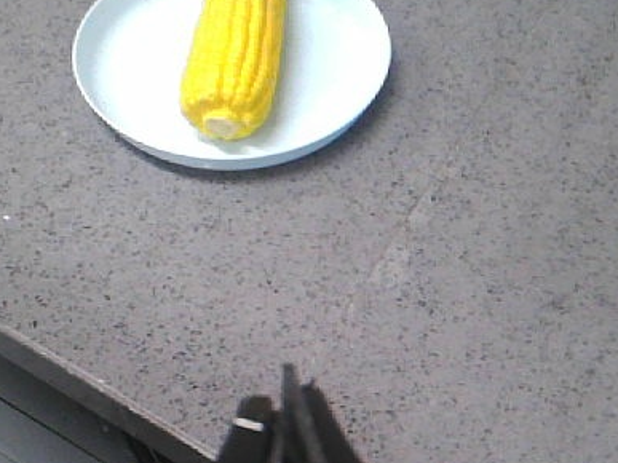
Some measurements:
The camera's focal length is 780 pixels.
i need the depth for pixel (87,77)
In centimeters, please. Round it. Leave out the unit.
45
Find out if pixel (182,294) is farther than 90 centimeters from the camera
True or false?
False
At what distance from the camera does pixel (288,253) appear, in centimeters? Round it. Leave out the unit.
39
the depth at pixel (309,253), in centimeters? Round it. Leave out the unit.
39
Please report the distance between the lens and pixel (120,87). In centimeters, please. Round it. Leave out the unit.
45
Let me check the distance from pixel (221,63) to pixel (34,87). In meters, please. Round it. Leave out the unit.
0.13
